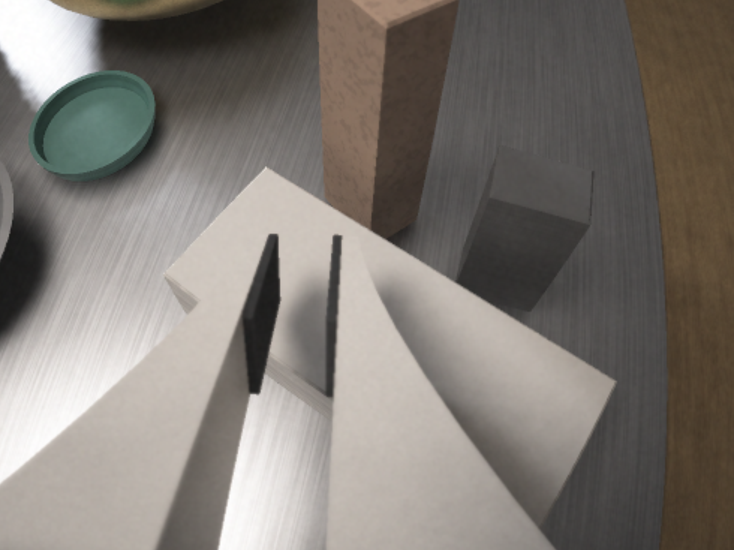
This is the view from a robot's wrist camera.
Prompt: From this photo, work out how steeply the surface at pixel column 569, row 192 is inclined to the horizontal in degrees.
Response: 0 deg.

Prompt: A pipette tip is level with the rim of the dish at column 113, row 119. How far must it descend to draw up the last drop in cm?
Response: 0.6 cm.

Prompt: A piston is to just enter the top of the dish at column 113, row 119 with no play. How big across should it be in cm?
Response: 5.0 cm.

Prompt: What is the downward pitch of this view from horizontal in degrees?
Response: 63 deg.

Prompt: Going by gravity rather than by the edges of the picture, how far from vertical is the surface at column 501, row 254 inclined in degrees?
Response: 0 deg.

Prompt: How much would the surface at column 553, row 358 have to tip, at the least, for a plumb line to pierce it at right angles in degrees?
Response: 0 deg.

